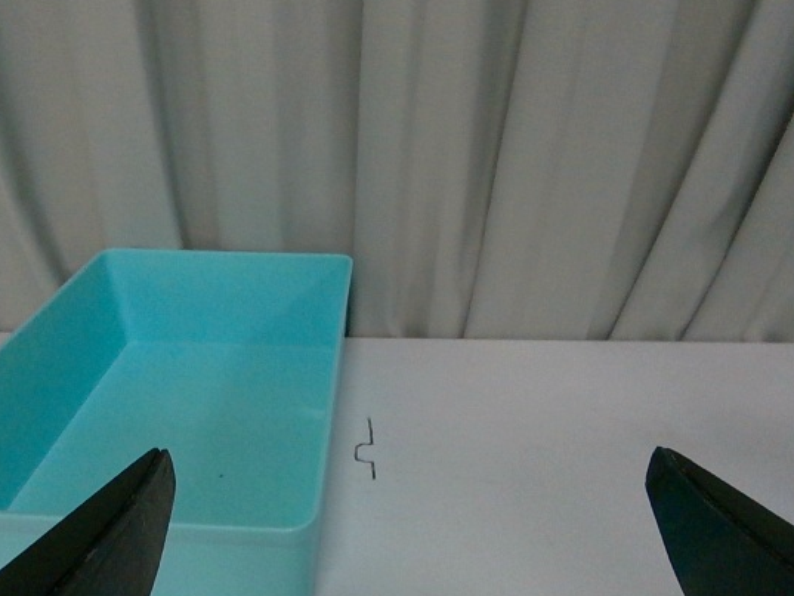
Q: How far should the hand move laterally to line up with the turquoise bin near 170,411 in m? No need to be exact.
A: Something like 0.16 meters to the left.
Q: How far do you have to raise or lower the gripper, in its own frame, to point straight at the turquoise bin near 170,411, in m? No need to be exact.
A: Shift 0.25 meters down.
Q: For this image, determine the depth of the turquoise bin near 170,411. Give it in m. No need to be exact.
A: Its depth is about 0.51 meters.
